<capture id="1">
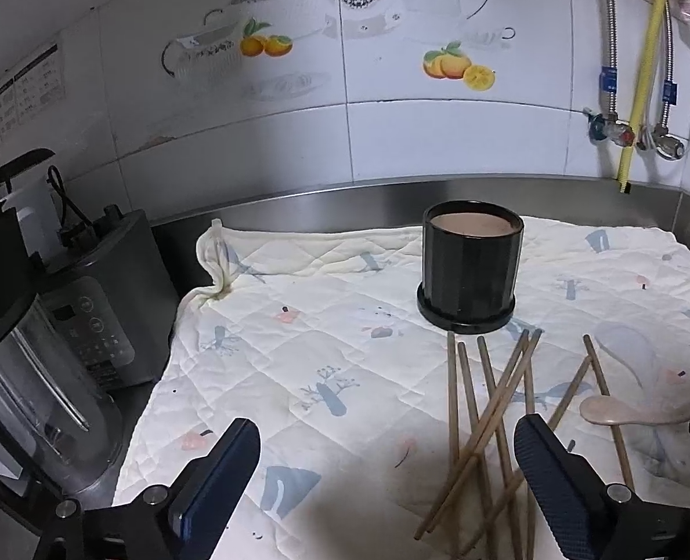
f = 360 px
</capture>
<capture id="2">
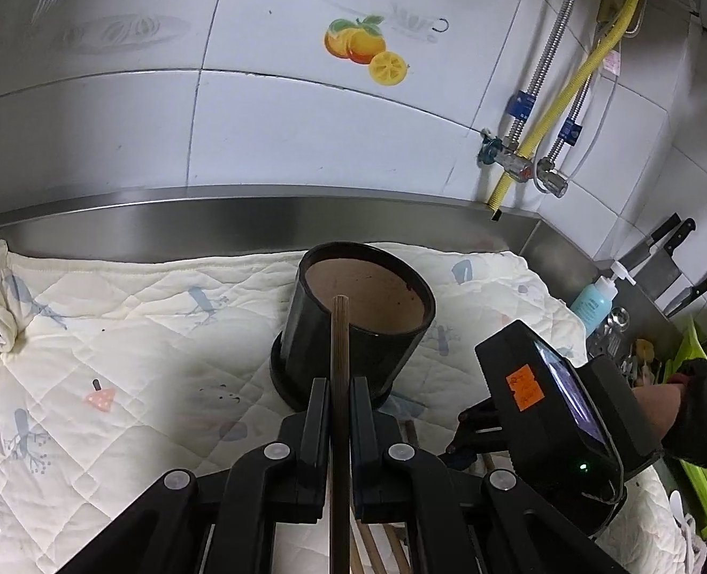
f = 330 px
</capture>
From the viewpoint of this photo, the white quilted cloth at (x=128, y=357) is 23 cm away.
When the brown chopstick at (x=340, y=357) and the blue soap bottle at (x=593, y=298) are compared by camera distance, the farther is the blue soap bottle.
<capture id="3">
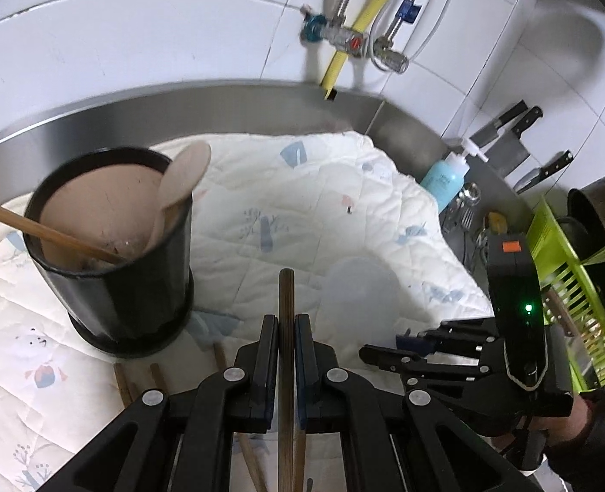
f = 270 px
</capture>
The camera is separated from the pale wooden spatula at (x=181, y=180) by 13 cm.
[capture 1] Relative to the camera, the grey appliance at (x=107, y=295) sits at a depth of 29 cm.
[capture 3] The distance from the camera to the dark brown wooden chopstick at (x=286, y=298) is 13 cm.
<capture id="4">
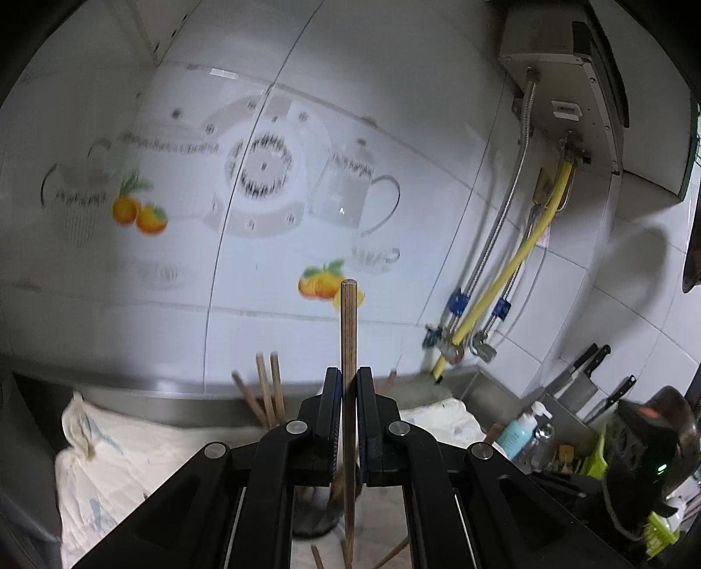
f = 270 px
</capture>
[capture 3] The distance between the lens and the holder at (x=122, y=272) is 10 cm.
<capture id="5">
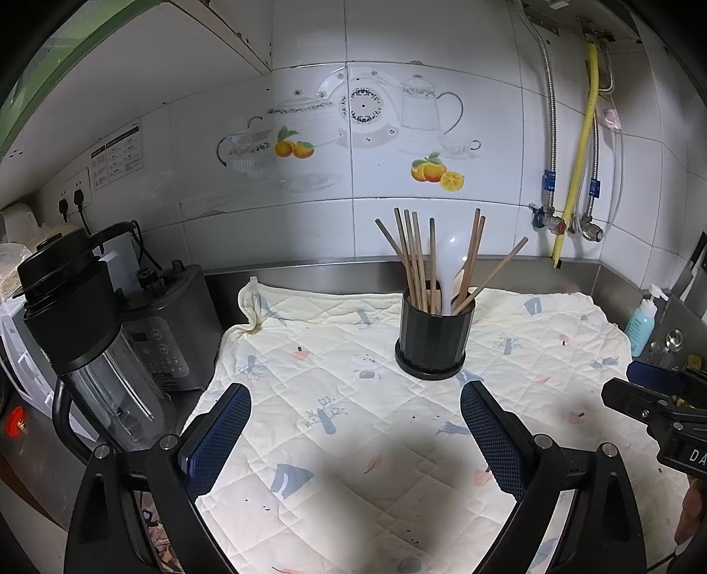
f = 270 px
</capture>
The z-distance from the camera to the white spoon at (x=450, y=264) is 39 cm.
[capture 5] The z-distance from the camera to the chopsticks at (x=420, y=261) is 40 cm.
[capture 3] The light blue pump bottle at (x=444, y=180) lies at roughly 43 cm from the camera.
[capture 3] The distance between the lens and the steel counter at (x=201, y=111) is 25 cm.
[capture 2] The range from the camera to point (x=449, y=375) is 34 cm.
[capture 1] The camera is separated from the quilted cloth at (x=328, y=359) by 35 cm.
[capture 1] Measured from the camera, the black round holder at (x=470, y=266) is 32 cm away.
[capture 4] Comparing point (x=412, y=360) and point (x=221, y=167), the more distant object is point (x=412, y=360).
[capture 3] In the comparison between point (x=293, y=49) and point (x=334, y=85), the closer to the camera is point (x=293, y=49).
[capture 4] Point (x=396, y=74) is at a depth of 23 cm.
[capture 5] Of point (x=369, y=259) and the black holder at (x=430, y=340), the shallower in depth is the black holder at (x=430, y=340).
